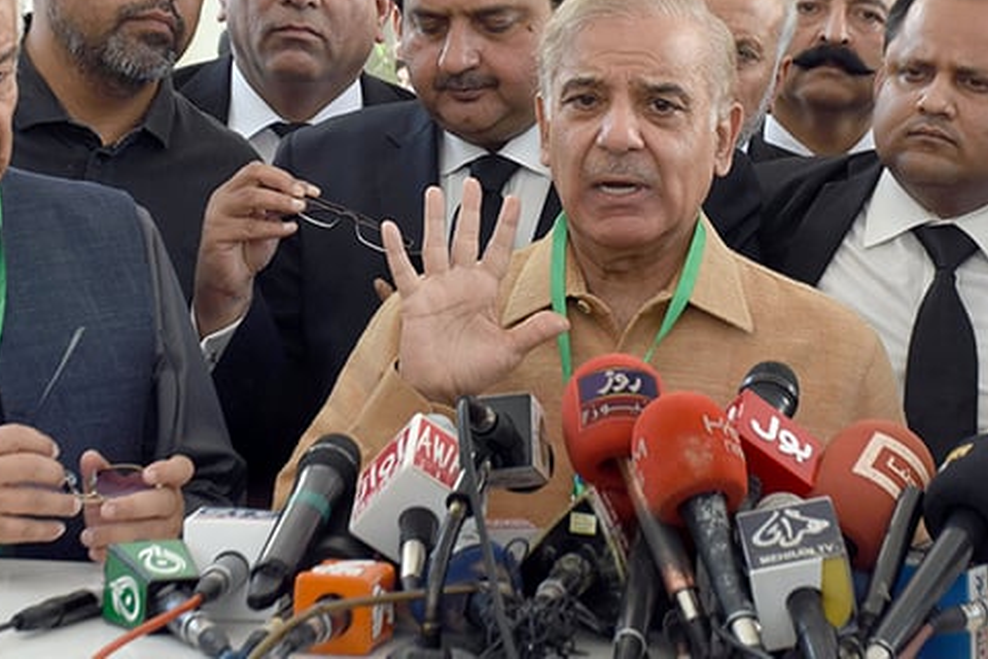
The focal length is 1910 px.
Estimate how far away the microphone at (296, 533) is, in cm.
202.9
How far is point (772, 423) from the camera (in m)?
1.95
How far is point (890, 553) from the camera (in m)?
1.85
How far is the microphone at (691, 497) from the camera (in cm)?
179.1
